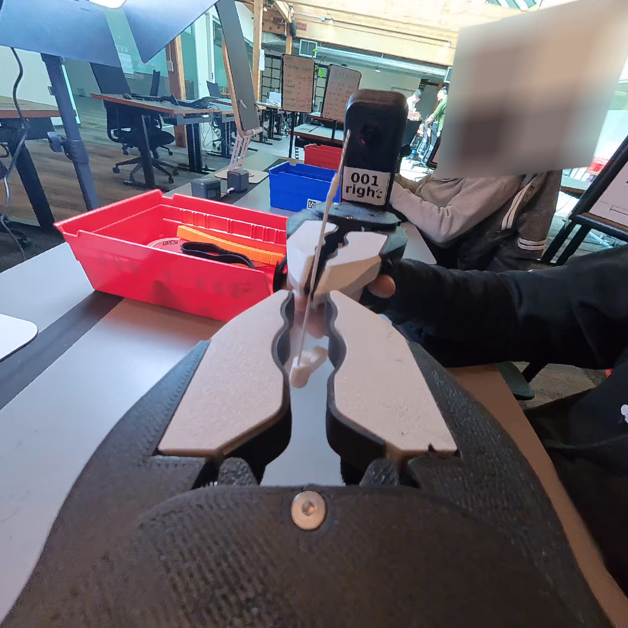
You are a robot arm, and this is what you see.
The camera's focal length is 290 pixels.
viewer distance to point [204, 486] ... 2.4 in
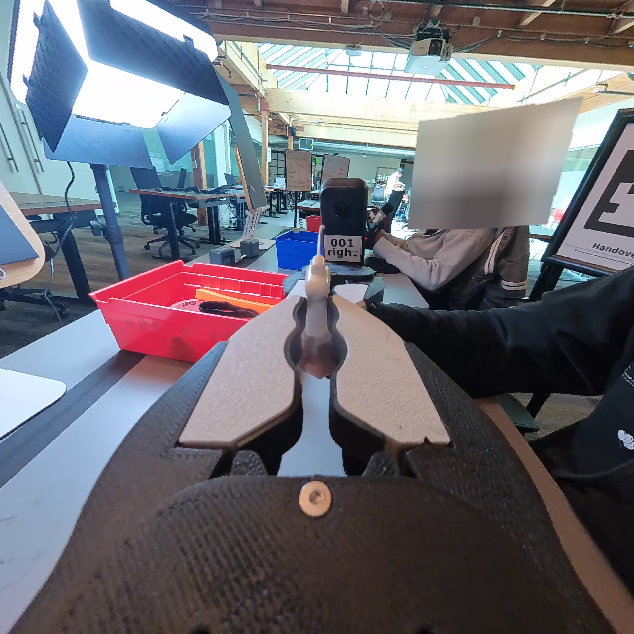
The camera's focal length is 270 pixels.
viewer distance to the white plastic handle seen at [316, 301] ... 5.2 in
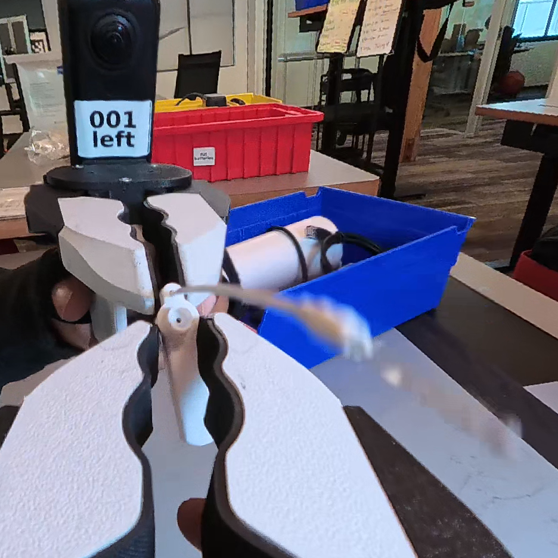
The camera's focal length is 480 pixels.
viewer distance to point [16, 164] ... 45.8 in
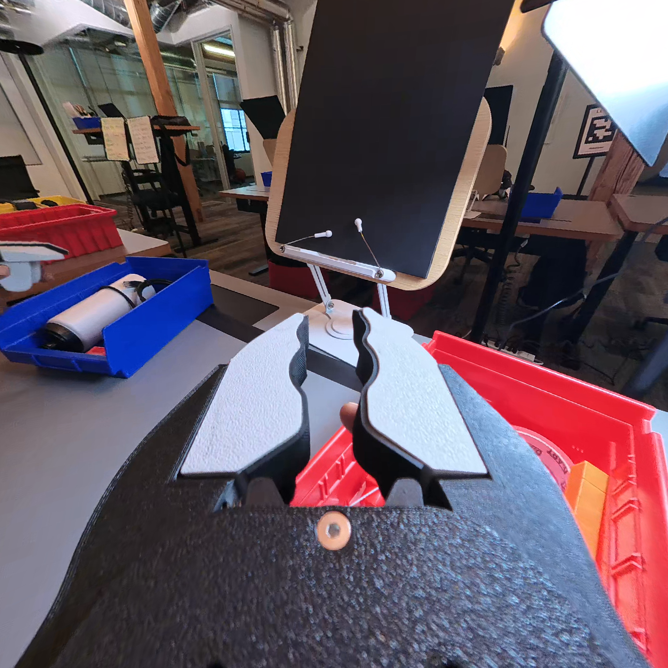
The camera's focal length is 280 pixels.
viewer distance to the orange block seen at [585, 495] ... 9.8 in
